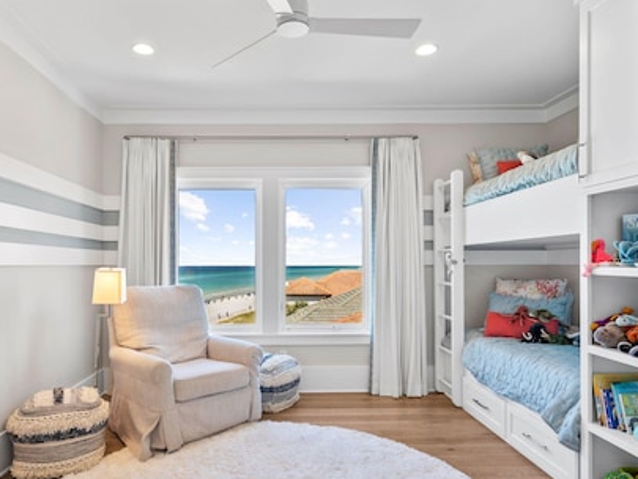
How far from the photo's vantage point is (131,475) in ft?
6.92

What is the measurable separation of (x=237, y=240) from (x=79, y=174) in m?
1.42

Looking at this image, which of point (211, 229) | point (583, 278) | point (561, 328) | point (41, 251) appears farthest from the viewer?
point (211, 229)

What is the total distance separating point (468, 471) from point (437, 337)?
158cm

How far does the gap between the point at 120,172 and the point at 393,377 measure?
3025 millimetres

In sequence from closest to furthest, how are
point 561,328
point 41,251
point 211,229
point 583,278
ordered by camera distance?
1. point 583,278
2. point 41,251
3. point 561,328
4. point 211,229

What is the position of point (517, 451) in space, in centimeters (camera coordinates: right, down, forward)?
(122, 133, 268)

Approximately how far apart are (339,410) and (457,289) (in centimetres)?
137

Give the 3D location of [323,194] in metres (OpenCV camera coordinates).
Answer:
(0.03, -0.40, 4.08)

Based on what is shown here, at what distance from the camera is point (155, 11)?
242 centimetres

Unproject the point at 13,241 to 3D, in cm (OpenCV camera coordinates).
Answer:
(-180, 2, 238)

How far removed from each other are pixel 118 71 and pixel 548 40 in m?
2.88

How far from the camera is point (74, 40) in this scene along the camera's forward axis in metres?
2.66

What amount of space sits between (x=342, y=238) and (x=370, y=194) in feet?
1.59

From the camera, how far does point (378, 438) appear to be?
8.98 ft

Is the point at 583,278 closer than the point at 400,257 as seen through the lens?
Yes

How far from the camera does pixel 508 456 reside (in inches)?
103

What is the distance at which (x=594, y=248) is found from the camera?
2151mm

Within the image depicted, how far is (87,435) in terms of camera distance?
2167mm

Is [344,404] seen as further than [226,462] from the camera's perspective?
Yes

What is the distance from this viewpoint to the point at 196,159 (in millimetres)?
3871

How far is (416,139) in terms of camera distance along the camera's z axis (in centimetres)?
397

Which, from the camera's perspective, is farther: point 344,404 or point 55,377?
point 344,404
